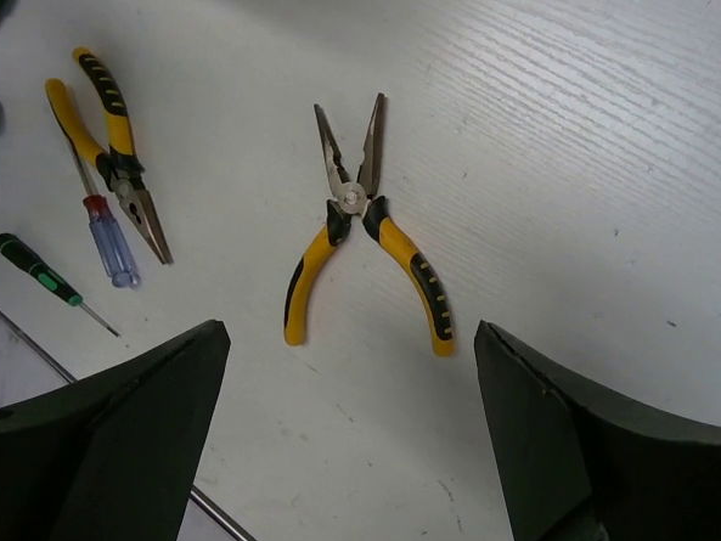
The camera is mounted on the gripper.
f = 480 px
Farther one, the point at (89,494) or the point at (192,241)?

point at (192,241)

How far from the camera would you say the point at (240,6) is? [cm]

30.1

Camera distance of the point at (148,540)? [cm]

9.8

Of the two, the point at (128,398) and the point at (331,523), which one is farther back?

point at (331,523)

